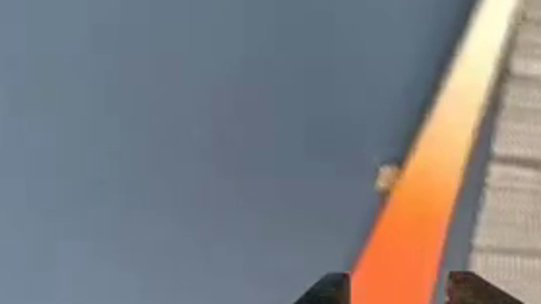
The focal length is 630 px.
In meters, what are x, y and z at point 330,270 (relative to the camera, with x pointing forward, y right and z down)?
(0.128, 0.013, 0.024)

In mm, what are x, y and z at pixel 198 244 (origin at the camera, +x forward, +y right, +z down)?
(126, -14, 19)

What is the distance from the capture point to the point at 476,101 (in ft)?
0.370

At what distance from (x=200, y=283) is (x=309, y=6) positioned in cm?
5.9

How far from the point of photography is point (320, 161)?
0.119 meters

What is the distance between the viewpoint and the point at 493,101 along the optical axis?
0.368 ft

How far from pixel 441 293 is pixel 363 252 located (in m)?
0.021

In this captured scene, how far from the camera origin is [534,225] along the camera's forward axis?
0.119 metres

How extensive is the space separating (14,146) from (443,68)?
79 mm

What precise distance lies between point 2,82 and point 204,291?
0.178 feet

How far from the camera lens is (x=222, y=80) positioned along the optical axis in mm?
114

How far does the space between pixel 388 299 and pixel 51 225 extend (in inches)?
2.72

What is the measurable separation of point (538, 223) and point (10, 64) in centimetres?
10.2

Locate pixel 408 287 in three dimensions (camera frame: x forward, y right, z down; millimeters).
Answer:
(129, 29, 29)

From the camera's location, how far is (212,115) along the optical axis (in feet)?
0.381

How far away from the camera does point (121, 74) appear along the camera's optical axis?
114 mm

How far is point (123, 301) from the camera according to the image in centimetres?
13.1

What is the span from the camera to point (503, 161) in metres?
0.116
